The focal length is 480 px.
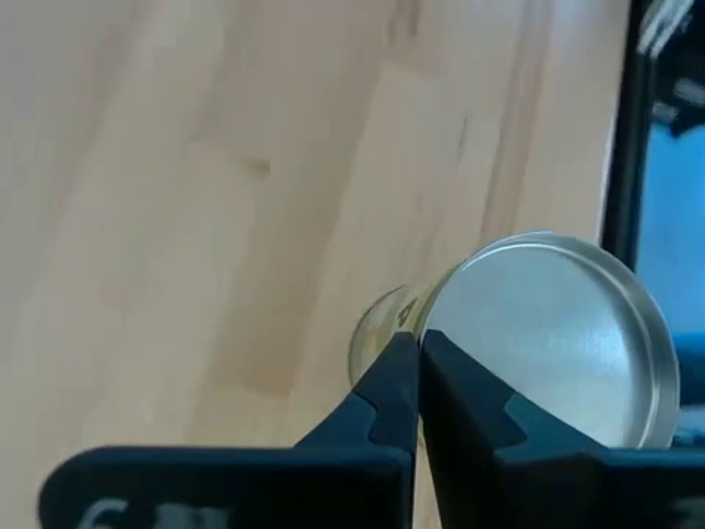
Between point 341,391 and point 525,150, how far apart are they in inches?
8.27

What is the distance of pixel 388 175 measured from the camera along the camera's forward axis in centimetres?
30.5

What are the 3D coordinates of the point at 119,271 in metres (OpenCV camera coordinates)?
(-0.124, 0.004, 0.257)

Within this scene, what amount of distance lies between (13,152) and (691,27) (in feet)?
1.970

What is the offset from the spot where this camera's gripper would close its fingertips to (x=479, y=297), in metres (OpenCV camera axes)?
(0.018, -0.012, 0.008)

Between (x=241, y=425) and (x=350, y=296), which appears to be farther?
(x=350, y=296)

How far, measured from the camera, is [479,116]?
33.0cm

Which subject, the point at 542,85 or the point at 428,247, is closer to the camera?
the point at 428,247

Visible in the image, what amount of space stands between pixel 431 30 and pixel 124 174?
0.738ft

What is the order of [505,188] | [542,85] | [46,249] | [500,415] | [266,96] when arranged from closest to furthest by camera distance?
[500,415]
[46,249]
[266,96]
[505,188]
[542,85]

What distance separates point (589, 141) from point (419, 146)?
0.458 feet

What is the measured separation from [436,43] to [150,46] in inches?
7.36

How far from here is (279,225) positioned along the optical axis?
0.282 metres

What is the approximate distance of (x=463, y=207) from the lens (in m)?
0.313

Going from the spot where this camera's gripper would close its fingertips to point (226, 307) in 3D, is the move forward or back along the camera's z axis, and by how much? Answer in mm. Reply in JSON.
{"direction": "forward", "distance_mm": 158}

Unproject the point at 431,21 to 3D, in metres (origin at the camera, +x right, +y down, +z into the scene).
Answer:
(0.056, -0.172, 0.335)

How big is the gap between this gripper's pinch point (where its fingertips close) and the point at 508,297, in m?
0.030

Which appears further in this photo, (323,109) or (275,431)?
(323,109)

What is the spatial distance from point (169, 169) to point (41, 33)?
103mm

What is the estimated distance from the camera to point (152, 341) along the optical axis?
0.835 feet

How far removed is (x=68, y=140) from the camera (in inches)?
10.37

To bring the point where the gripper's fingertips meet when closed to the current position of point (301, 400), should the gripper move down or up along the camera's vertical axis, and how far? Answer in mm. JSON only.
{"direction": "down", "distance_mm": 56}

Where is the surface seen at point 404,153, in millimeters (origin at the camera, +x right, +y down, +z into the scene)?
(34, -72, 310)

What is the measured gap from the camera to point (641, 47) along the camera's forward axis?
0.379 m

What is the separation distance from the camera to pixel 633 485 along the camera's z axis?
0.034m

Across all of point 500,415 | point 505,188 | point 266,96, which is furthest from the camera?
point 505,188

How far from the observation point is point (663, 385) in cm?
11.6
